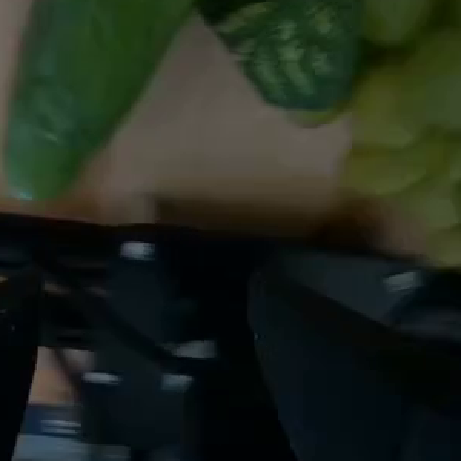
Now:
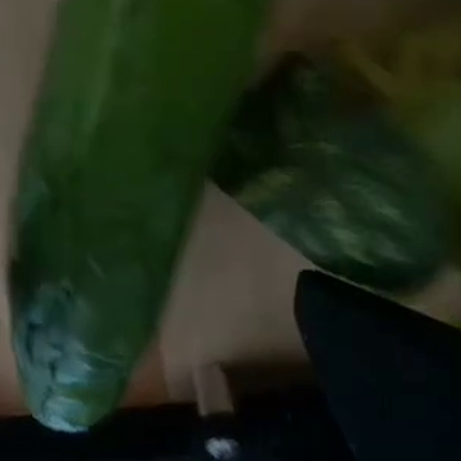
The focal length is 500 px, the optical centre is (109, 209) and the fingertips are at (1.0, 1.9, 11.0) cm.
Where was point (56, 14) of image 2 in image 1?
out of view
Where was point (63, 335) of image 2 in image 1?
[65, 92]
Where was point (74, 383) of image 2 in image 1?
[50, 139]
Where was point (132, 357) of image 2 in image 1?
[92, 142]
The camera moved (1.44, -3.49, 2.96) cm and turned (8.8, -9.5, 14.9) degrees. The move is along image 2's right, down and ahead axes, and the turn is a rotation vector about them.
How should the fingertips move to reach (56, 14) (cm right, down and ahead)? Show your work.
Match in image 1: out of view, so can't triangulate
Depth ~ 10.0 cm
Right of the camera = (x - centre x) * depth / focal length = (56 - 109) * 10.0 / 500 = -1.1 cm
Down from the camera = (y - centre y) * depth / focal length = (14 - 209) * 10.0 / 500 = -3.9 cm
From the fingertips = (right, down, depth) - fingertips = (-1.1, -3.9, 10.0) - (1.0, 1.9, 11.0) = (-2.1, -5.8, -1.0) cm
Between the fingers? no
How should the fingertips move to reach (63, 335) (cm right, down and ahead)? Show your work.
Match in image 1: (65, 92)
Lens distortion: small
Without the rotation = (65, 92) rotated by (-8.8, 9.5, -14.9) degrees = (129, 175)
Parallax in y = 175 - 335 = -160 px
Pixels from centre = 175 - 209 = -34 px
Depth = (focal length * move down - pixels from centre * move ahead) / parallax = (500 * (-3.49) - (-34) * 2.96) / (-160) = (-1745 - (-100.64)) / (-160) = -1644.36 / (-160) = 10.3 cm
Right of the camera = (x - centre x) * depth / focal length = (63 - 109) * 10.3 / 500 = -0.9 cm
Down from the camera = (y - centre y) * depth / focal length = (335 - 209) * 10.3 / 500 = 2.6 cm
From the fingertips = (right, down, depth) - fingertips = (-0.9, 2.6, 10.3) - (1.0, 1.9, 11.0) = (-1.9, 0.7, -0.7) cm
Between the fingers? yes
